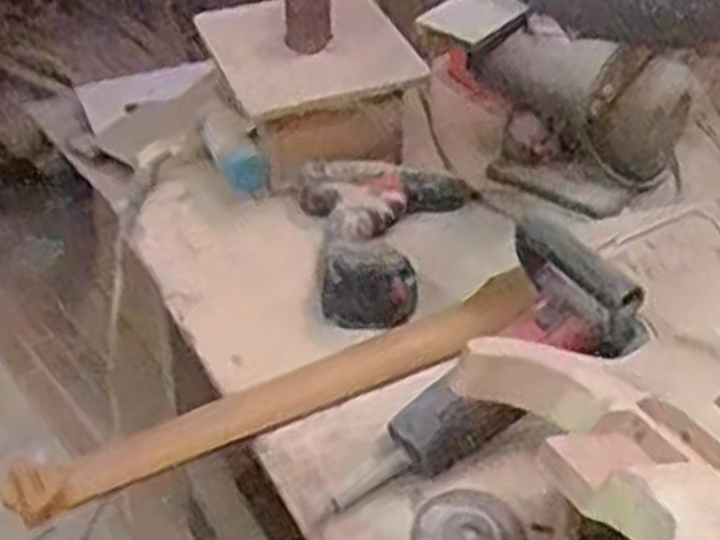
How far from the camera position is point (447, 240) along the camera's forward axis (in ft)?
3.557

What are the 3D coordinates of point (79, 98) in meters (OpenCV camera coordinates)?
(-0.483, -0.294, 1.867)

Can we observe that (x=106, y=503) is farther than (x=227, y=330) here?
Yes

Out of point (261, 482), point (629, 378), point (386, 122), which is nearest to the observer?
point (629, 378)

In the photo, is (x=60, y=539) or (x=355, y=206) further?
(x=60, y=539)

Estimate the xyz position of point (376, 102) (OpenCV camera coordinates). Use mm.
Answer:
(18, -175, 1116)

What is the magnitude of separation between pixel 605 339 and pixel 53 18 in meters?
1.535

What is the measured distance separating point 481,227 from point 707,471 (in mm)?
468

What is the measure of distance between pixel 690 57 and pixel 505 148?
282 mm

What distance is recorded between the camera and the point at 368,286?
989 mm

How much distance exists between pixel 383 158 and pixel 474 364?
0.457 metres

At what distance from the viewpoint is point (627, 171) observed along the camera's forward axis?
1142 millimetres

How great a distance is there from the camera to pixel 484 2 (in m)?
0.895

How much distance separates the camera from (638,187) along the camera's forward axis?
3.749 ft

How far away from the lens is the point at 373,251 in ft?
3.311

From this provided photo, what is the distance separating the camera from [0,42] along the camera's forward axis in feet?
6.738

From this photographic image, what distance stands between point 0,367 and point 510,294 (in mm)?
1259

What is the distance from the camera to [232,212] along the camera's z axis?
114.0 cm

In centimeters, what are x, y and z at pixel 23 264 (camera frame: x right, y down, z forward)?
(-65.9, -1.0, 211.1)

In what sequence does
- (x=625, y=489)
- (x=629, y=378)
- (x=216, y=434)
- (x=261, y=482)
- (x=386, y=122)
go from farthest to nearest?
1. (x=261, y=482)
2. (x=386, y=122)
3. (x=216, y=434)
4. (x=629, y=378)
5. (x=625, y=489)

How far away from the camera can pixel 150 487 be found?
1.580 m

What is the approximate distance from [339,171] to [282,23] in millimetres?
169
